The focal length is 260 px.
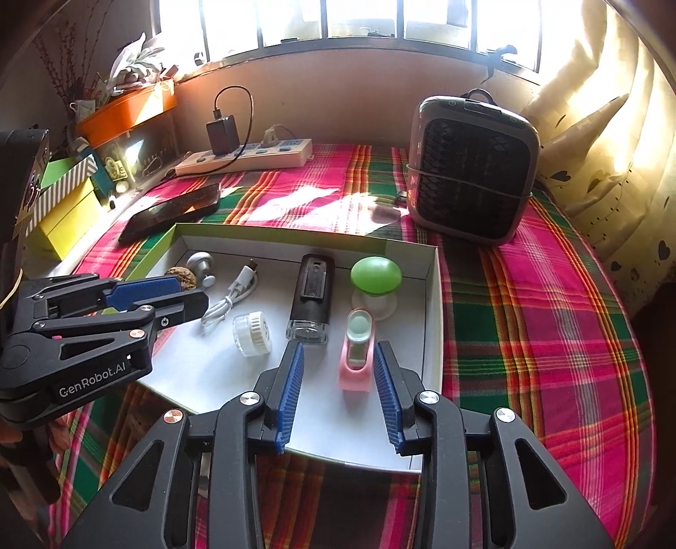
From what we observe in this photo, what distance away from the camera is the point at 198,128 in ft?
1.591

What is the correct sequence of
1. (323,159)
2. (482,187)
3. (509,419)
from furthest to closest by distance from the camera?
1. (323,159)
2. (482,187)
3. (509,419)

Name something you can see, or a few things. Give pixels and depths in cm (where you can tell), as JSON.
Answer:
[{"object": "white coiled USB cable", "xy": [230, 298]}, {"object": "black phone", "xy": [173, 213], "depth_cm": 28.3}, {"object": "small grey fan heater", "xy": [473, 169], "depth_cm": 17.9}, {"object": "orange tray", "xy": [127, 110]}, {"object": "pink holder", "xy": [358, 351], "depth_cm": 14.1}, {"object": "black charger", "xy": [223, 136], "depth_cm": 35.9}]

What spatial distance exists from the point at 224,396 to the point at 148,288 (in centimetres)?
8.8

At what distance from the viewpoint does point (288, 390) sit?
85 mm

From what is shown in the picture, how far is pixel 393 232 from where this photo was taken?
245 mm

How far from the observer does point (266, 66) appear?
373 millimetres

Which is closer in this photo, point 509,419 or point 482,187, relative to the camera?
point 509,419

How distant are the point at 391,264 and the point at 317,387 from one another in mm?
92

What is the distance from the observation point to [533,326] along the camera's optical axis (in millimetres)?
166

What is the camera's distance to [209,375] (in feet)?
0.502

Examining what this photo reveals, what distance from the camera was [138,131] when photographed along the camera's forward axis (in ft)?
1.194

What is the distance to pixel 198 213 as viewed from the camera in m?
0.285

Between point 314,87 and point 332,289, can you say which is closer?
point 332,289

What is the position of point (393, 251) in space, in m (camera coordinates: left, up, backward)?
(-0.042, 0.024, -0.187)

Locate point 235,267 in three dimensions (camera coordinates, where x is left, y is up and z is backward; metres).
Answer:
(0.089, 0.014, -0.220)

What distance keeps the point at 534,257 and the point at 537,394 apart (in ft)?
0.520

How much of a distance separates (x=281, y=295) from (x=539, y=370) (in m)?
0.207
